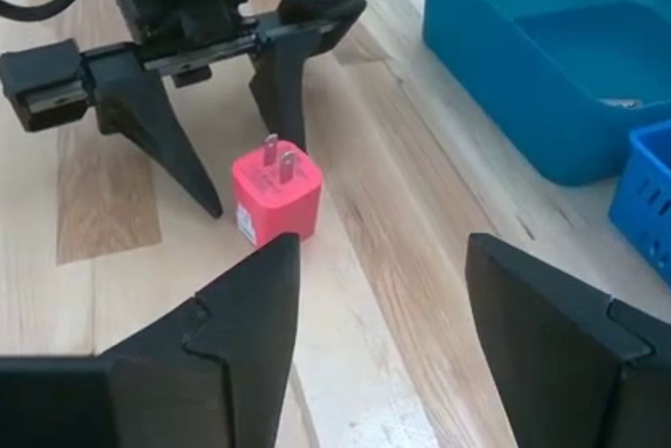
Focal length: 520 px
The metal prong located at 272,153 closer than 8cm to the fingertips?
No

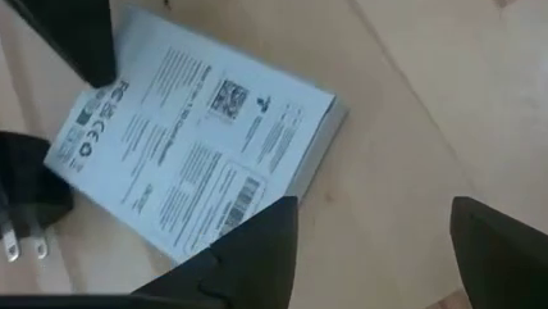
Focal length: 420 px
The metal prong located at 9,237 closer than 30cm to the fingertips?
Yes

